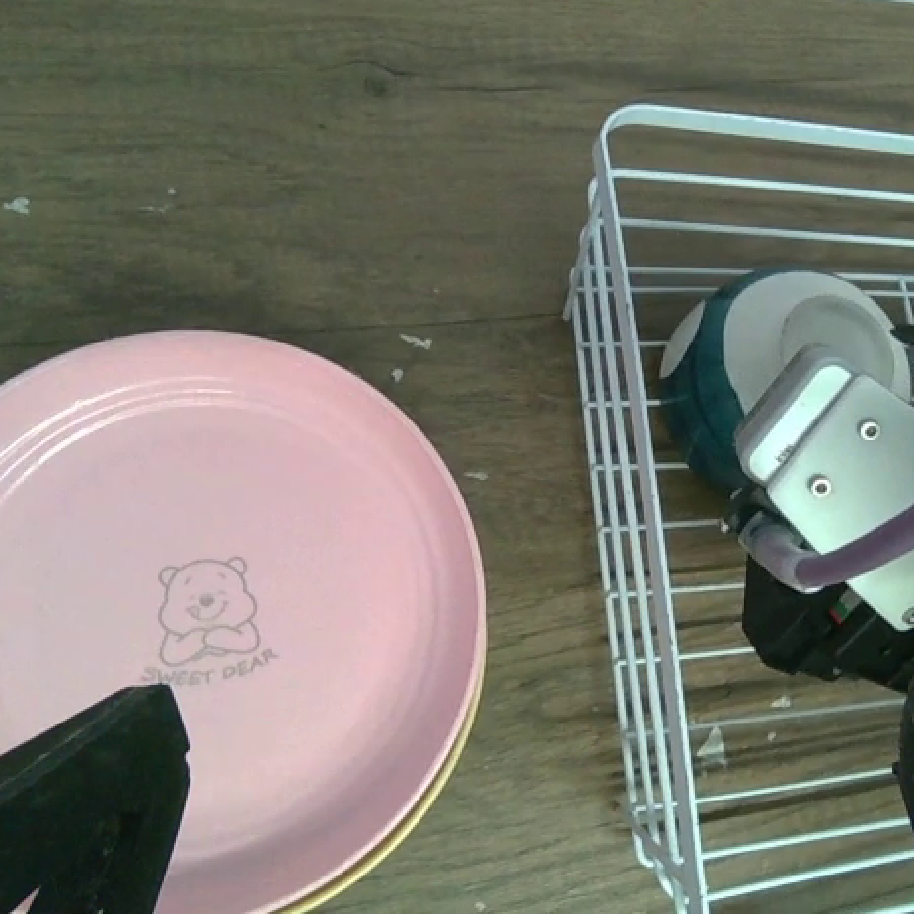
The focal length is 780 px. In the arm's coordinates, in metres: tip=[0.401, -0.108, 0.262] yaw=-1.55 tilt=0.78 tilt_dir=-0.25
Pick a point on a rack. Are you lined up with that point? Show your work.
Rack: pixel (759, 786)
Going straight down, the gripper lands at: (398, 706)
Error right in the image ≈ 0.170 m
Error up in the image ≈ -0.038 m
Image right, in the arm's axes = (cos(yaw), sin(yaw)) = (cos(-1.55), sin(-1.55)) = (0.021, -1.000)
Image up, in the arm's axes = (-sin(yaw), cos(yaw)) = (1.000, 0.021)
Move = error right × image right + error up × image up = 0.170 × (0.021, -1.000) + (-0.038) × (1.000, 0.021) = (-0.034, -0.171) m
New position = tip + move = (0.401, -0.108) + (-0.034, -0.171) = (0.367, -0.279) m
Distance to move = √((-0.034)² + (-0.171)²) = 0.174 m
Lined up (within 0.02 m)? 0.174 ≥ 0.02, so no
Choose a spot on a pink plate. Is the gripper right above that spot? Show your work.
Pink plate: pixel (194, 510)
Going straight down, the gripper lands at: (398, 706)
Error right in the image ≈ -0.079 m
Error up in the image ≈ 0.070 m
Image right, in the arm's axes = (cos(yaw), sin(yaw)) = (cos(-1.55), sin(-1.55)) = (0.021, -1.000)
Image up, in the arm's axes = (-sin(yaw), cos(yaw)) = (1.000, 0.021)
Move = error right × image right + error up × image up = -0.079 × (0.021, -1.000) + 0.070 × (1.000, 0.021) = (0.068, 0.080) m
New position = tip + move = (0.401, -0.108) + (0.068, 0.080) = (0.469, -0.028) m
Distance to move = √(0.068² + 0.080²) = 0.105 m
Lined up (within 0.02 m)? 0.105 ≥ 0.02, so no
